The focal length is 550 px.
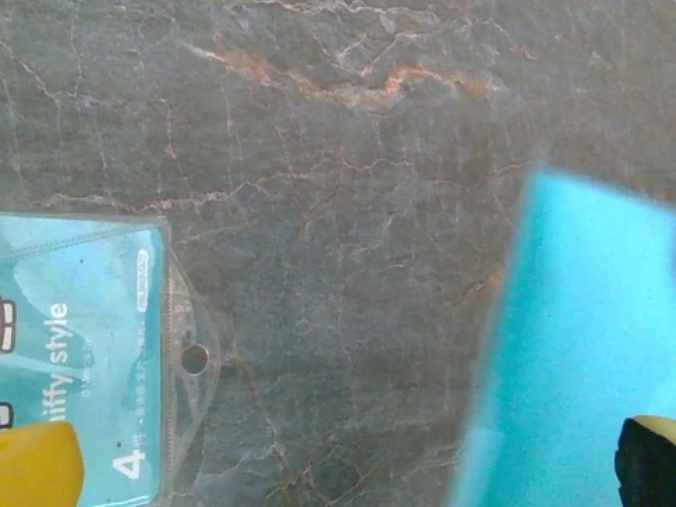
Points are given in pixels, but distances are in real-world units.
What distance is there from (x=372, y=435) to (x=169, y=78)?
6.01 inches

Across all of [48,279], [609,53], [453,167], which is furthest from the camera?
[609,53]

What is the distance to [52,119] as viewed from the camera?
0.15m

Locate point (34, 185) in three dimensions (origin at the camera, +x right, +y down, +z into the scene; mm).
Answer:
(-82, -18, 146)

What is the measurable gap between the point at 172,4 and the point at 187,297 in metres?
0.10

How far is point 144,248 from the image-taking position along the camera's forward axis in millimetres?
160

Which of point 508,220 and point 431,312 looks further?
point 508,220

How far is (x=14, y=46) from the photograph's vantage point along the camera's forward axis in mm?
145

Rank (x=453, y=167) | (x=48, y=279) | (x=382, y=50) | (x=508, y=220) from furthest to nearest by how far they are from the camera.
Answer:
(x=508, y=220)
(x=453, y=167)
(x=382, y=50)
(x=48, y=279)

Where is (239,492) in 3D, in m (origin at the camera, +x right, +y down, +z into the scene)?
(-0.032, 0.078, 0.180)

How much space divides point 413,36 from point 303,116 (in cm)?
8.3

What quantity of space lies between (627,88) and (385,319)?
0.32 meters

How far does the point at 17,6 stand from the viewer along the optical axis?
0.15 m

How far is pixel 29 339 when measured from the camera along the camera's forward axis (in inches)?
5.44

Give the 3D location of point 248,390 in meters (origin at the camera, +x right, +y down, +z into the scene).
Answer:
(-0.030, 0.046, 0.185)

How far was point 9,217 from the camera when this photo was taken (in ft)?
0.45

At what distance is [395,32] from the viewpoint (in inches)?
9.70

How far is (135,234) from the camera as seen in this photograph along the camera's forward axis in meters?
0.16

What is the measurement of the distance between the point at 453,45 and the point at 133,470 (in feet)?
0.78

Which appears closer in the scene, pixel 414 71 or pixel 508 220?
pixel 414 71

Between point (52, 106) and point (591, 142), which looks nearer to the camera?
point (52, 106)

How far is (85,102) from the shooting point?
15.6 cm

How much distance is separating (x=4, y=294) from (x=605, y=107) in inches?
15.43
